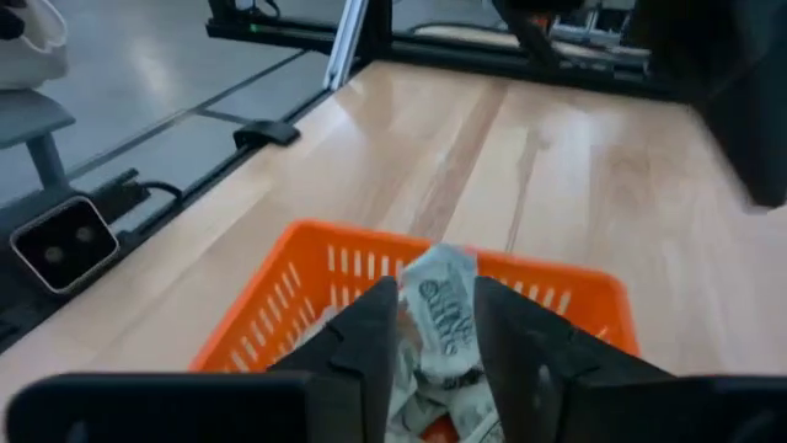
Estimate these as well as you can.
1. On which side, left or right, of the fingers is the basket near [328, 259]?
left
2. how far forward along the gripper's pointing direction is the basket relative to the finger tips
8.6 cm
